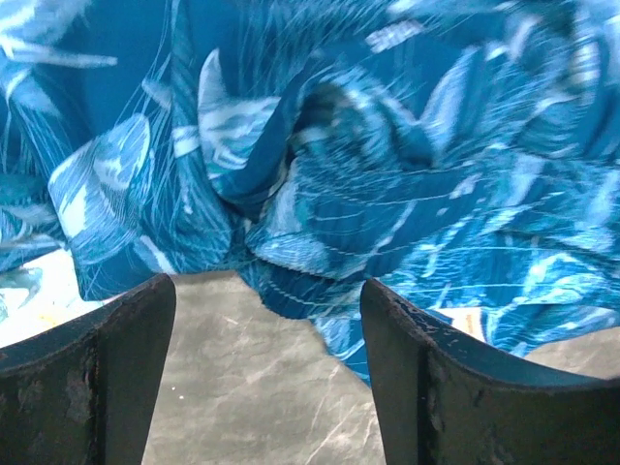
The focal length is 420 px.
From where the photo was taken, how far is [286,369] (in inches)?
9.67

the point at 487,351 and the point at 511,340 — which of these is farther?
the point at 511,340

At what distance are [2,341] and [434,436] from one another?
19.8 centimetres

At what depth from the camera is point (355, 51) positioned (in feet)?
0.52

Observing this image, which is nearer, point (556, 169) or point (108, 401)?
point (108, 401)

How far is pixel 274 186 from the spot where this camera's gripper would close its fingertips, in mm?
46

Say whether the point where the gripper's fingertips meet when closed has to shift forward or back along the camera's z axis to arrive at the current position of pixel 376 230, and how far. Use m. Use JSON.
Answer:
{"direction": "forward", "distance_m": 0.034}

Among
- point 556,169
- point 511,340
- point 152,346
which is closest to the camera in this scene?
point 152,346

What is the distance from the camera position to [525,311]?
0.847 feet

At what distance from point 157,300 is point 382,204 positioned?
10.1cm

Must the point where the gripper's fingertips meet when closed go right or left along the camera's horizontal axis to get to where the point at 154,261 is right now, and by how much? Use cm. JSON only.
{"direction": "left", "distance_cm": 4.8}

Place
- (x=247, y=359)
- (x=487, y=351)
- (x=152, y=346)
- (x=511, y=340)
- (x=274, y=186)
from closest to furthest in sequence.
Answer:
(x=487, y=351), (x=152, y=346), (x=274, y=186), (x=247, y=359), (x=511, y=340)

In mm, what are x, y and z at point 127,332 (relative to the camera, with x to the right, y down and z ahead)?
(-45, 25, 100)

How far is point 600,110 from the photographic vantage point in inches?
7.42

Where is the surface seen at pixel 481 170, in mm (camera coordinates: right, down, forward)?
(75, -27, 187)

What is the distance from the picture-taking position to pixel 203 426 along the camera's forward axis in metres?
0.23

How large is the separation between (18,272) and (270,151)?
0.13 m

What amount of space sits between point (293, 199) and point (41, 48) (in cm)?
10.9

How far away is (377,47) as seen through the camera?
0.16 metres

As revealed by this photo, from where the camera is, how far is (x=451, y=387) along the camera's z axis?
2.77 inches

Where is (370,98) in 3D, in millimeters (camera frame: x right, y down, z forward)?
(23, -52, 163)

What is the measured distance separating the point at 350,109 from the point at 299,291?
0.09 metres

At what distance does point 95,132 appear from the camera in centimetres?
15.5

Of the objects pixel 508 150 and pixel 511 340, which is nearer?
pixel 508 150

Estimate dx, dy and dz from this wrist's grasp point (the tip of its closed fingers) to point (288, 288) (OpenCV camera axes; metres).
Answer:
(0.005, 0.009, 0.058)

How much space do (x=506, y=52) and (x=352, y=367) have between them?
178 mm

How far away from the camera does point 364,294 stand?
0.469 ft
